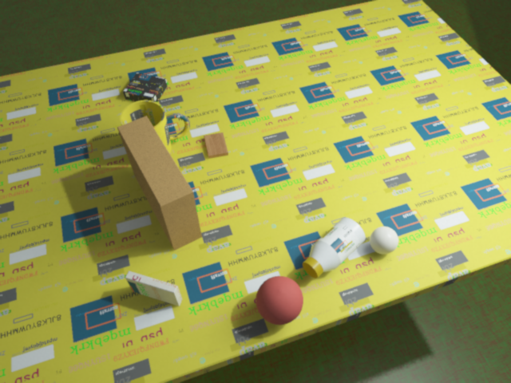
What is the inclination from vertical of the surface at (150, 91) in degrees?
90 degrees.
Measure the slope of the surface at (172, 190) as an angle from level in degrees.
0 degrees.
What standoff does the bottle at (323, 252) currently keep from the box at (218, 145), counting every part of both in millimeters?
243 mm.
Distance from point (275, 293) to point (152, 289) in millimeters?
176 mm.
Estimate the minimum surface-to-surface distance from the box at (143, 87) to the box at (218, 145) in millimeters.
138 mm.
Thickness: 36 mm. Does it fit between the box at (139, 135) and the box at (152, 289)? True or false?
True.
